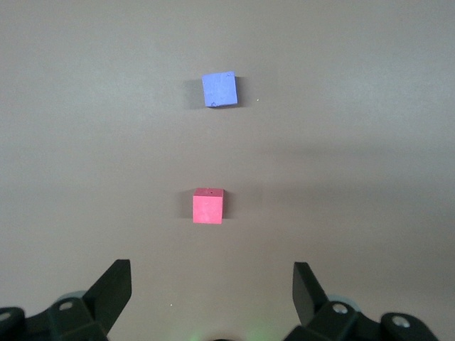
Where is the purple-blue block at (220, 91) vertically relative to where my hand is pointing, in the wrist camera image?
=> Up by 184 mm
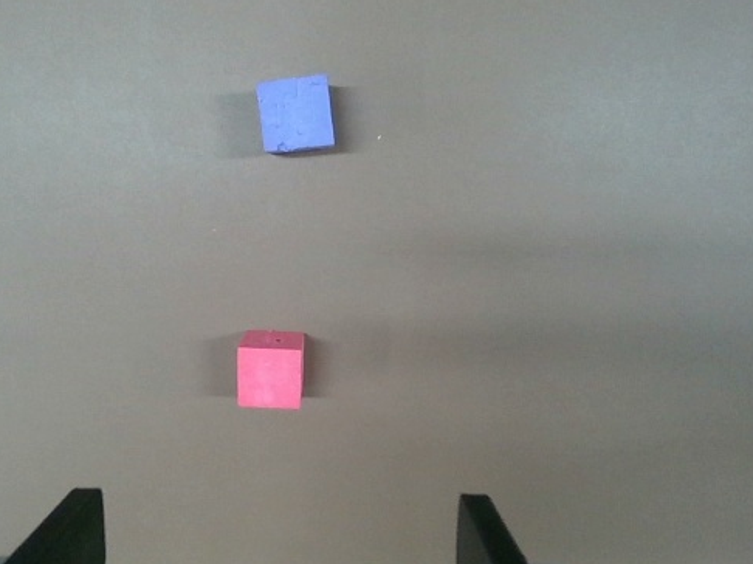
Where is the purple-blue block at (295, 104) vertically relative to where my hand is pointing, in the wrist camera image?
=> Up by 199 mm
